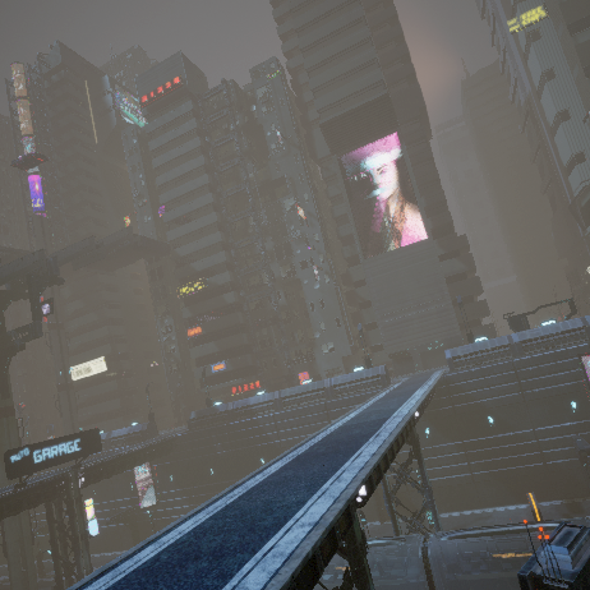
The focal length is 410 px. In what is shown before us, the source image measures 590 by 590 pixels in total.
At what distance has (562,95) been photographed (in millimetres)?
51686

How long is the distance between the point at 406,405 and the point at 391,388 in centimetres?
1313

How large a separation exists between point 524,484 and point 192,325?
45515 millimetres

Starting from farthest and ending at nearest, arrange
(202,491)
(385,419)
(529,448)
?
(202,491), (529,448), (385,419)

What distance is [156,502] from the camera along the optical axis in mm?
47576

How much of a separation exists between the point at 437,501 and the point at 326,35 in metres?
55.7

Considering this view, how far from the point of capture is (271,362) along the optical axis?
2271 inches

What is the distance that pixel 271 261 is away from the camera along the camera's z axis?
5908 centimetres

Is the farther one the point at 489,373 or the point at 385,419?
the point at 489,373

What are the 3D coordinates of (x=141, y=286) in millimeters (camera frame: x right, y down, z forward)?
(-28635, -1402, 79243)

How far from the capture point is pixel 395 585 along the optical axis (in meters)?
22.6

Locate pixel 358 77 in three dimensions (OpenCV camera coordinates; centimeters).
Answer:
(803, -2699, 5146)

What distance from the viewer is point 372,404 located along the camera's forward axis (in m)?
26.5

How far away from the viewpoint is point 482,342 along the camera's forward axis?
3612 centimetres

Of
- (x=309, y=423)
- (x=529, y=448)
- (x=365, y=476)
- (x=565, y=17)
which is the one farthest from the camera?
(x=565, y=17)

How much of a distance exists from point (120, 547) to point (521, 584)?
178 feet

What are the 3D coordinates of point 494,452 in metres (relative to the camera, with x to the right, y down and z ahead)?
(17.50, 13.79, 34.01)

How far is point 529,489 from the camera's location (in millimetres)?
32844

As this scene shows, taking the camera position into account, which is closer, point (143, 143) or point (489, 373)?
point (489, 373)

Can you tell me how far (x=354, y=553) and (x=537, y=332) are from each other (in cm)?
2992

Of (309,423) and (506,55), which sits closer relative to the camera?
(309,423)

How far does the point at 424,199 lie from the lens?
52.4m

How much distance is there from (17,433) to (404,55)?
64.2m
